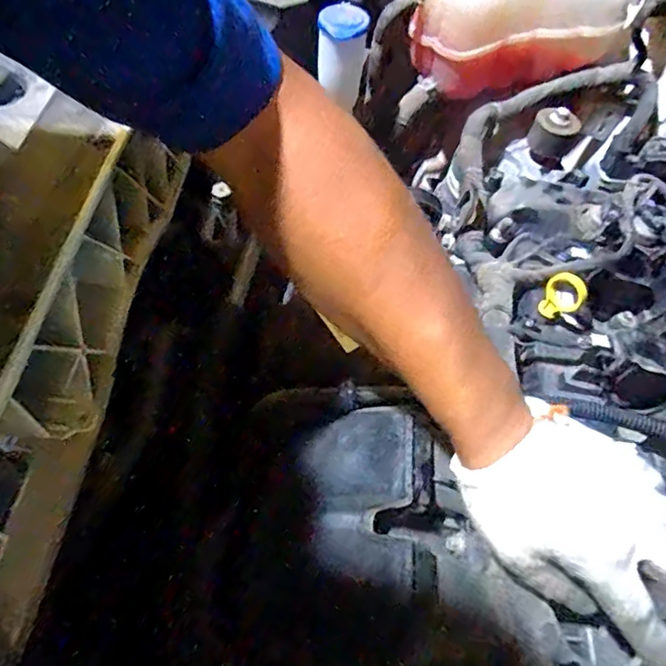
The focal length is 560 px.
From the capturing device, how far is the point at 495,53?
0.65 m

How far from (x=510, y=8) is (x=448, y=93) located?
110 mm

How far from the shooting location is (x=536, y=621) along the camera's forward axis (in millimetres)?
395

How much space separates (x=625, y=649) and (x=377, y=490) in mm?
182

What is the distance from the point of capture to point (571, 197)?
572mm

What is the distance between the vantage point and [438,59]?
0.66 meters

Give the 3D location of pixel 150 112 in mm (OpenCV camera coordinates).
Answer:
(-110, -133, 333)

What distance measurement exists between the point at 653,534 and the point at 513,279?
0.831 ft

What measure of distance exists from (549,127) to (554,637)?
496mm

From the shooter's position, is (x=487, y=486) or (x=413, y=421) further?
(x=413, y=421)

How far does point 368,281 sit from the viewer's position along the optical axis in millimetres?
319

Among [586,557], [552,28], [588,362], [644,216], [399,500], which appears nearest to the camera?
[586,557]

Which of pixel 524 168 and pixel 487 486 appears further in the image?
pixel 524 168

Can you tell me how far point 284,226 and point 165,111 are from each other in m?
0.10

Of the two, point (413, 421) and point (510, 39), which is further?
point (510, 39)

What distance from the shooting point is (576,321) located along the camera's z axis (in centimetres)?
52.2

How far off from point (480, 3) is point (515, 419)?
0.54 meters

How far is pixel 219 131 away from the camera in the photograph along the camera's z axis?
323 mm

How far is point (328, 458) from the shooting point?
1.366 feet

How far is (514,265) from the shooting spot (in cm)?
52.5

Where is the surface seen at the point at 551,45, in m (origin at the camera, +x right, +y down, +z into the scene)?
(0.250, -0.329, 0.642)

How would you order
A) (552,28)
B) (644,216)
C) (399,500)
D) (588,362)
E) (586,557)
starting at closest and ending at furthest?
(586,557) → (399,500) → (588,362) → (644,216) → (552,28)

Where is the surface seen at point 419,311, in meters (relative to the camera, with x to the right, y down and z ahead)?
(0.048, -0.012, 0.316)
